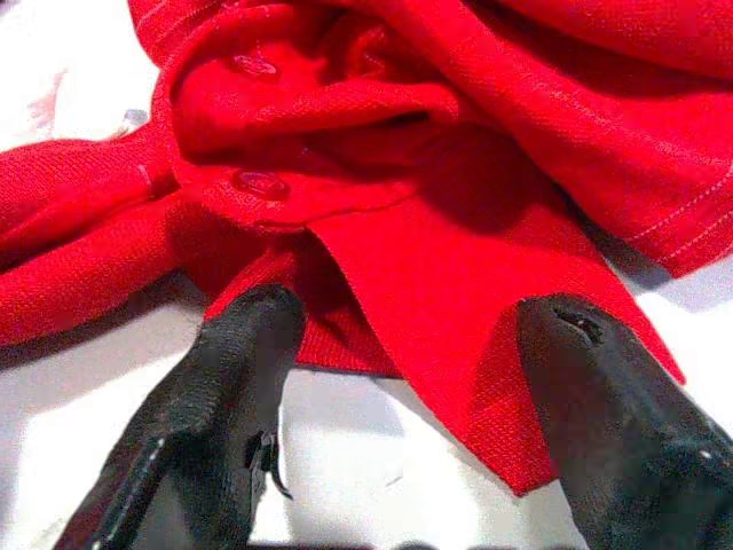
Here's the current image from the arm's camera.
From the camera, how far is the point at (54,484)?
Options: 198 millimeters | 28 millimeters | 54 millimeters | 103 millimeters
Answer:
103 millimeters
Would you say the point at (80,441) is behind the point at (262,464), depth-wise, from the camera's view?
Options: No | Yes
Answer:
Yes
How far from the camera would you say the red collar placket at (389,288) is?
Options: 103 millimeters | 196 millimeters
Answer:
103 millimeters
Estimate the camera's range to the point at (436,446).
Options: 12 millimeters | 24 millimeters | 100 millimeters | 49 millimeters
Answer:
100 millimeters
